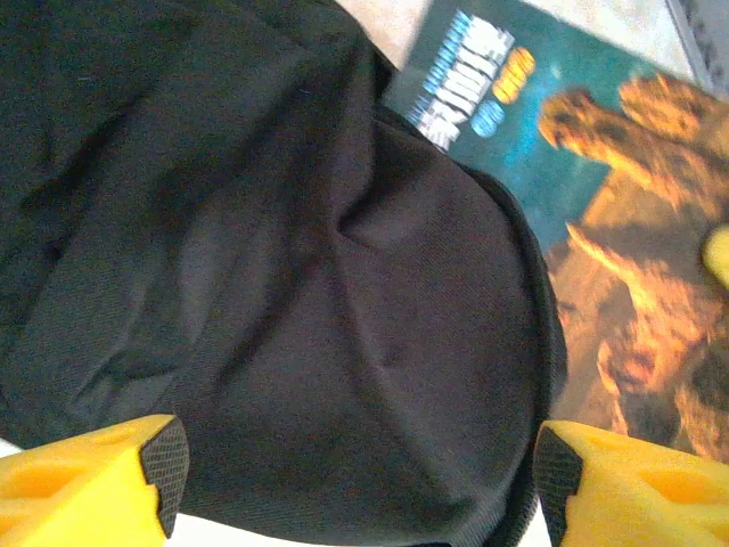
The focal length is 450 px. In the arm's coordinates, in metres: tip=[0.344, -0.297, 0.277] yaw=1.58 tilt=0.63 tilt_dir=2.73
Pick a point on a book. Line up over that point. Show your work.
Book: pixel (615, 228)
Spot straight below the gripper: (296, 386)
Gap right in the image ≈ 0.125 m
Gap up in the image ≈ 0.065 m
Image right, in the arm's axes = (cos(yaw), sin(yaw)) = (cos(1.58), sin(1.58)) = (-0.009, 1.000)
Image up, in the arm's axes = (-sin(yaw), cos(yaw)) = (-1.000, -0.009)
Move = gap right * image right + gap up * image up = 0.125 * (-0.009, 1.000) + 0.065 * (-1.000, -0.009) = (-0.066, 0.124) m
New position = tip + move = (0.344, -0.297) + (-0.066, 0.124) = (0.278, -0.173) m
Distance to move = sqrt((-0.066)^2 + 0.124^2) = 0.140 m
Lined up before moving (within 0.02 m)? 0.140 >= 0.02, so no
